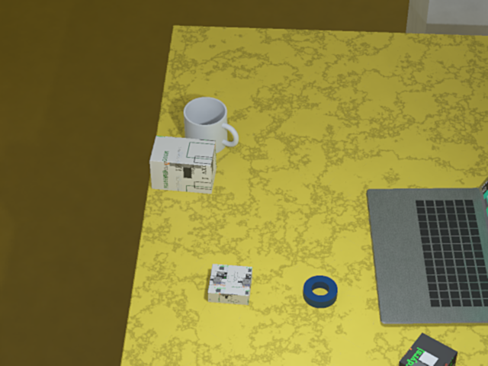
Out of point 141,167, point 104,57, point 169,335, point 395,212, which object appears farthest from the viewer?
point 104,57

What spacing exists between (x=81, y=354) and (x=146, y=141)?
823mm

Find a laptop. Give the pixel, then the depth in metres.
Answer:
[430, 255], 2.304 metres

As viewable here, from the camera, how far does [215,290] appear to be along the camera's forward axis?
87.72 inches

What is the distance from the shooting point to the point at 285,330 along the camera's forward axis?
2.198 metres

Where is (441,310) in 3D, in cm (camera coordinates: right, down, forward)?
(35.3, 22.8, 221.3)

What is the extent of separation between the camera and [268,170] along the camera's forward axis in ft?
8.138

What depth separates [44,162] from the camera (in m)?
3.779

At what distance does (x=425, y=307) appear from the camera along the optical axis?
7.278ft

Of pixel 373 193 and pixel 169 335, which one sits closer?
pixel 169 335

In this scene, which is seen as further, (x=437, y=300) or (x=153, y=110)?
(x=153, y=110)

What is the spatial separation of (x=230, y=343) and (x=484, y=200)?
0.587 metres

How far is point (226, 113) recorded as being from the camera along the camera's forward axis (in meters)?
2.479

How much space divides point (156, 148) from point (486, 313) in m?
0.703

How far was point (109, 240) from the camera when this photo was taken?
3553 millimetres

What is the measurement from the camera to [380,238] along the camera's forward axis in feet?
7.662

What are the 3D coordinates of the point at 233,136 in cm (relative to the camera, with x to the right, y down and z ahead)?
(-2.1, -9.2, 247.4)

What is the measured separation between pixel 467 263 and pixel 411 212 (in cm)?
16.0
